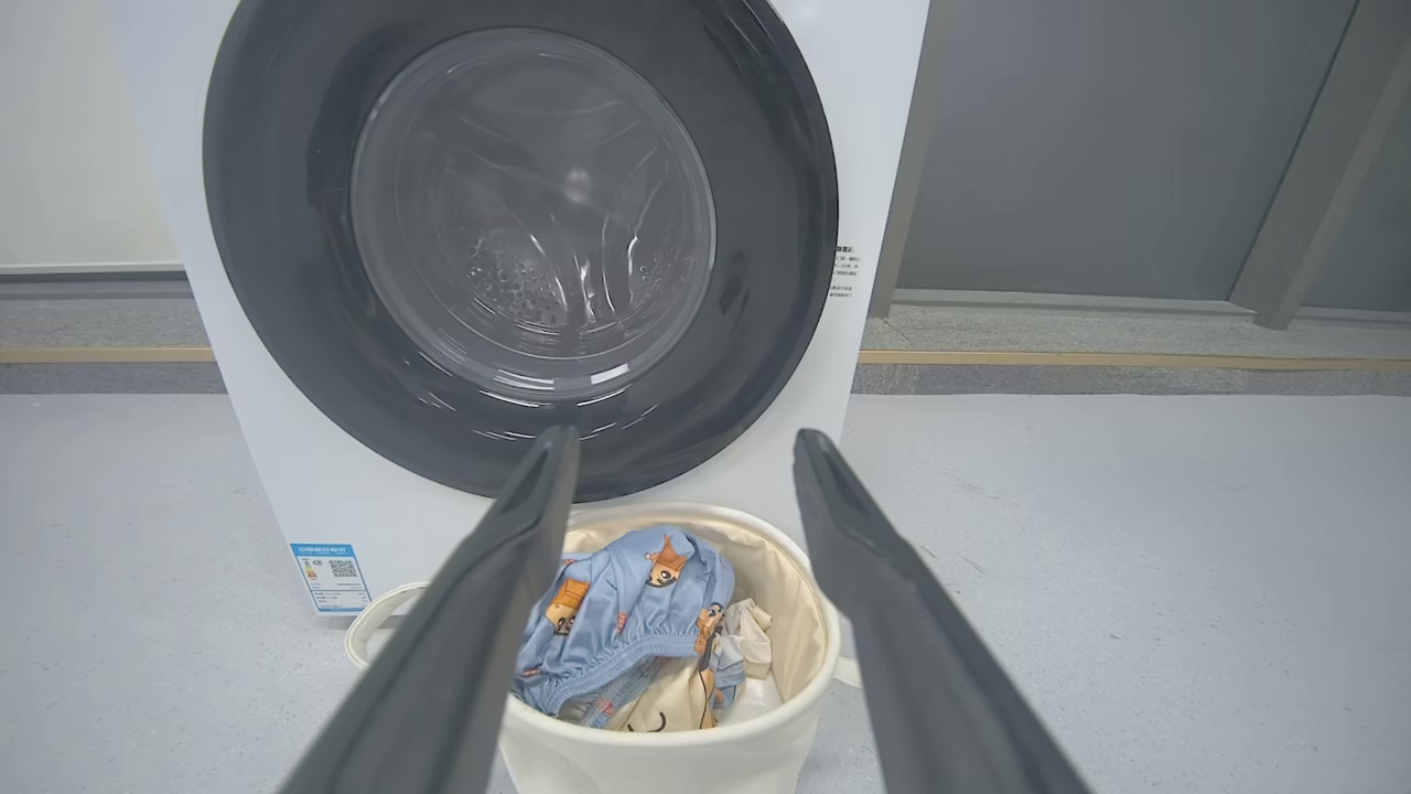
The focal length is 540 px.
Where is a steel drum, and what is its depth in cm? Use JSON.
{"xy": [519, 277], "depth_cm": 50.6}
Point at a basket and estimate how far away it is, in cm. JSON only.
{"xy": [794, 652], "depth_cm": 48.9}
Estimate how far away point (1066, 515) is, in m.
0.949
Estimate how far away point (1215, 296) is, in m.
1.792
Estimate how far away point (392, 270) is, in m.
0.480
